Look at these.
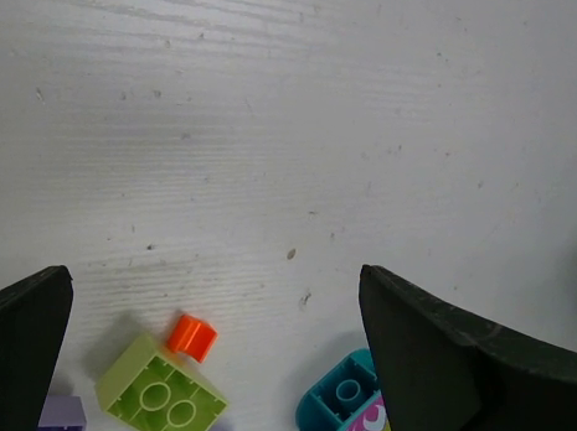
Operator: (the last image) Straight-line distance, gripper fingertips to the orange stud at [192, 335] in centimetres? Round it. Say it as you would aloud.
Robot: eight centimetres
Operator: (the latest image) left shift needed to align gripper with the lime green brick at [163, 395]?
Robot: yes
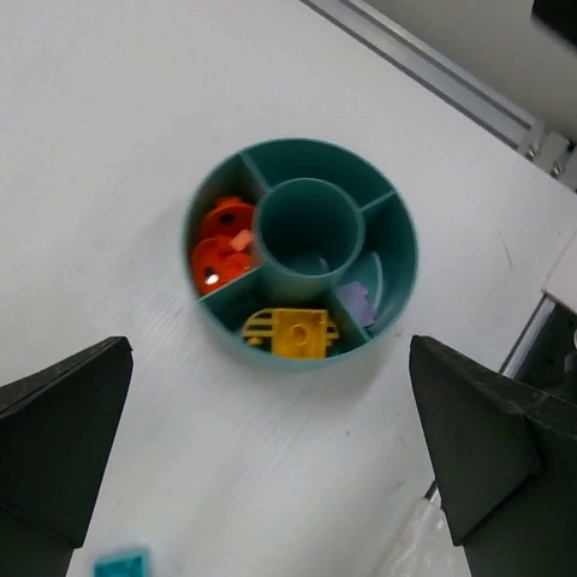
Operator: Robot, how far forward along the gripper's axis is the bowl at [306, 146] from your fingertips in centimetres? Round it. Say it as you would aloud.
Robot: twenty centimetres
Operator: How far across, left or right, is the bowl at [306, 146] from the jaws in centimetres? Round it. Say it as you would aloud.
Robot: right two centimetres
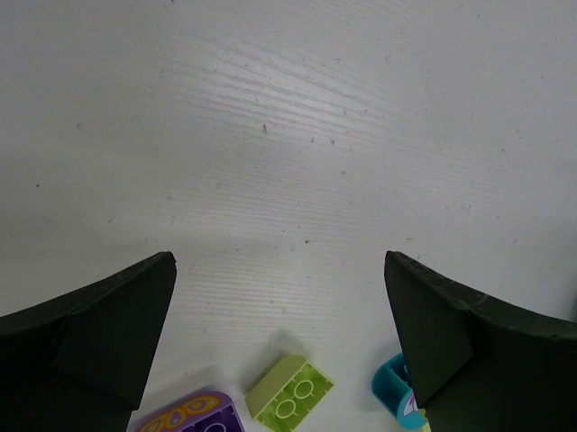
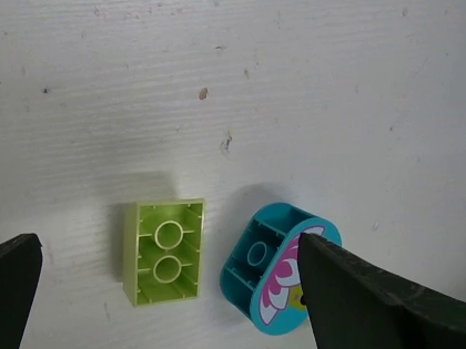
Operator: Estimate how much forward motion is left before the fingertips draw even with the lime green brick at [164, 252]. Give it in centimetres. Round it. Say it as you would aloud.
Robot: two centimetres
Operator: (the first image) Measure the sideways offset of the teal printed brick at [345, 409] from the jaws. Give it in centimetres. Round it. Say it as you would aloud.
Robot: right seven centimetres
